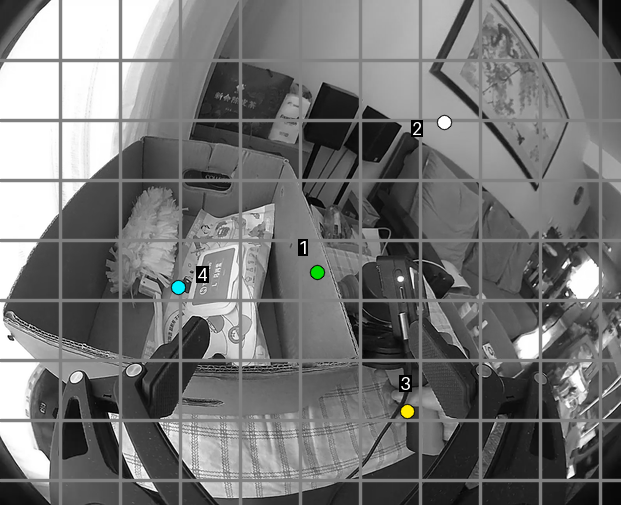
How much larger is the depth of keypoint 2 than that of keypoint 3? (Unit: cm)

87.4

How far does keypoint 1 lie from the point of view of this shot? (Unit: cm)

21.4

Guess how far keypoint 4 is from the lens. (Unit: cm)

27.4

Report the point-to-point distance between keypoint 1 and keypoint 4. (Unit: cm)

18.7

